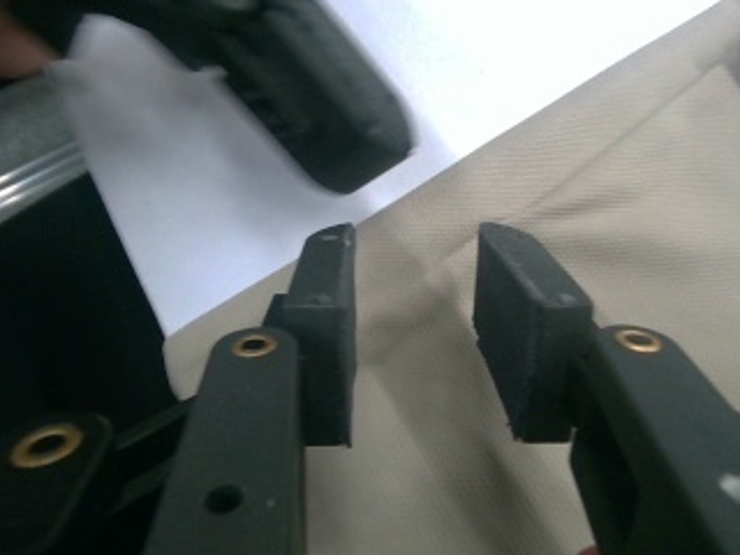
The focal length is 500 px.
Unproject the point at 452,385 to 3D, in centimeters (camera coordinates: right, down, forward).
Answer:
(1.9, 2.5, 11.6)

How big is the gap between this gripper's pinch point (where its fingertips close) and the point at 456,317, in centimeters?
1.5

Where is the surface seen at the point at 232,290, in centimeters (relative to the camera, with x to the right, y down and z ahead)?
(-3.6, 0.3, 13.3)

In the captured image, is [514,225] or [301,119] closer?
[301,119]

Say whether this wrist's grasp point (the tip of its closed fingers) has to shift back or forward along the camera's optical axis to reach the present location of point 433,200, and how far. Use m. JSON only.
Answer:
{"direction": "forward", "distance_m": 0.025}

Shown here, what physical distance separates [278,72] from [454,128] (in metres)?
0.070

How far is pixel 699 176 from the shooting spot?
0.433 feet

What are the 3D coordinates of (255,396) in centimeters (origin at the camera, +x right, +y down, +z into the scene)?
(-1.4, 1.5, 6.3)

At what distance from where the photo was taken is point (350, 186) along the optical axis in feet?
0.366

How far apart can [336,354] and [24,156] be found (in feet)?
4.194

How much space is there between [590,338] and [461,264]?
0.056 metres

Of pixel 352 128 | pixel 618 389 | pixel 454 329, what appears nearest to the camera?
pixel 618 389

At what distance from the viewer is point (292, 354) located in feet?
0.233

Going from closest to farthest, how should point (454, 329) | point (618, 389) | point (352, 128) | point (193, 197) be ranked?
1. point (618, 389)
2. point (352, 128)
3. point (454, 329)
4. point (193, 197)

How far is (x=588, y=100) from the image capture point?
14.9cm

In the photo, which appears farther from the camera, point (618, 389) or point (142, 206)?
point (142, 206)

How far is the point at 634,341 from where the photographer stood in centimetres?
7.1

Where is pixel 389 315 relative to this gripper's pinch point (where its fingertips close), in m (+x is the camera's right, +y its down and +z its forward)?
(-0.006, 0.003, 0.012)

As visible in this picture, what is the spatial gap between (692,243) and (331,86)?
0.096 m

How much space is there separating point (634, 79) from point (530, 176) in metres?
0.051

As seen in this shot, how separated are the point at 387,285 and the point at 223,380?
6.7cm

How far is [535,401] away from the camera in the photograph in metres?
0.077

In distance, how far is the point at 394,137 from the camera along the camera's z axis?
4.09 inches

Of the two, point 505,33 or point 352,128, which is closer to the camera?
point 352,128

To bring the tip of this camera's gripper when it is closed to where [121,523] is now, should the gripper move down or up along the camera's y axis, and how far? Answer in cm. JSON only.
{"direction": "down", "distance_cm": 2.2}

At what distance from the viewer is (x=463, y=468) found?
0.354ft

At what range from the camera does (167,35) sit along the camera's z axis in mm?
99
